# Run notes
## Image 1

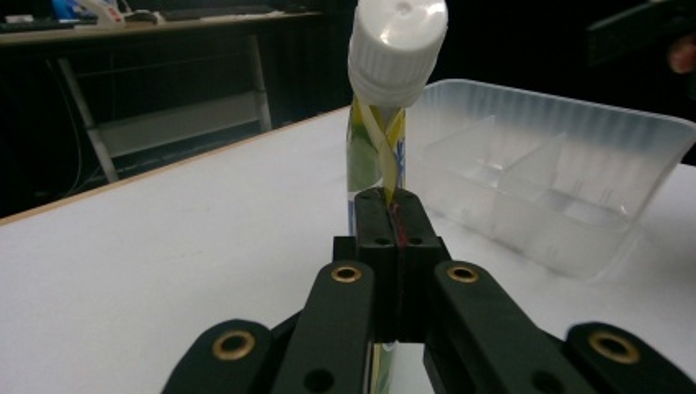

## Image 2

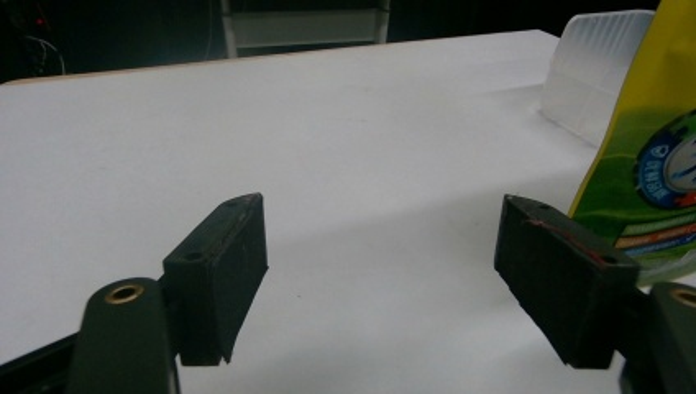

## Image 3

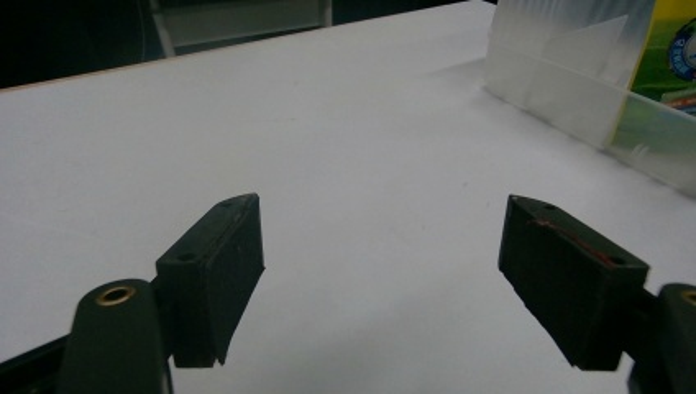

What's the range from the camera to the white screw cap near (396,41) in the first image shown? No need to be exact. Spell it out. Seventy-nine millimetres.
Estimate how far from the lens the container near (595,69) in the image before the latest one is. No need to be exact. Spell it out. Three hundred thirty-seven millimetres.
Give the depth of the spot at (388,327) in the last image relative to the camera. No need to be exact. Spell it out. One hundred seventy-three millimetres.
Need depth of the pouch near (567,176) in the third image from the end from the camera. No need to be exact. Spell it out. Three hundred sixty-four millimetres.
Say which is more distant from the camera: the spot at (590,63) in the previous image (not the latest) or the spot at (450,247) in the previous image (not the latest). The spot at (590,63) in the previous image (not the latest).
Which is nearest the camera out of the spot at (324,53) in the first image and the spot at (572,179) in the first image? The spot at (572,179) in the first image.
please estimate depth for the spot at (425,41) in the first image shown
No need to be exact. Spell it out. Seventy-nine millimetres.
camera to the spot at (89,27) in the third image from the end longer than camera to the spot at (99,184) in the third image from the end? No.
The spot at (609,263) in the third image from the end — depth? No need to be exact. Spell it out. Two hundred eighty-one millimetres.
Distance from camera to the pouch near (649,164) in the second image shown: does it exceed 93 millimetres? Yes.
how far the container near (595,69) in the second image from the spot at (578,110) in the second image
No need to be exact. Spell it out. Forty-one millimetres.
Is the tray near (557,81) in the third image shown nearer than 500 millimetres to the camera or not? Yes.
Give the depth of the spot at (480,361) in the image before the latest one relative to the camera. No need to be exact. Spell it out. One hundred seventy-six millimetres.
